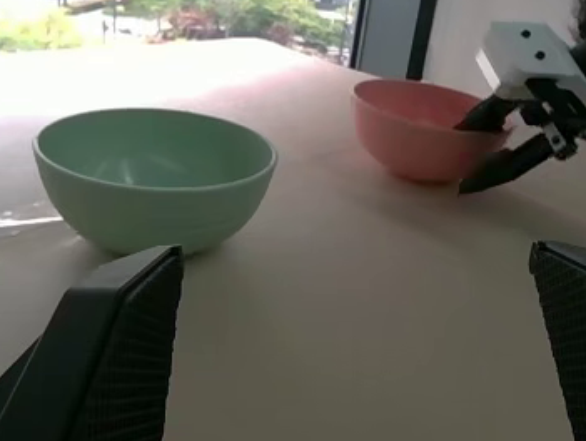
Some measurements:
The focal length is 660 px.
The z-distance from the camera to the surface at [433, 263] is 0.383 meters.
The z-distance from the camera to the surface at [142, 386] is 0.082 meters.
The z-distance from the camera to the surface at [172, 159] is 0.411 meters.
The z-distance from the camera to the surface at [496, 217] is 0.461 meters.
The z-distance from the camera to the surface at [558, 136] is 0.414 meters.
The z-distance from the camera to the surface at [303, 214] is 0.430 meters.
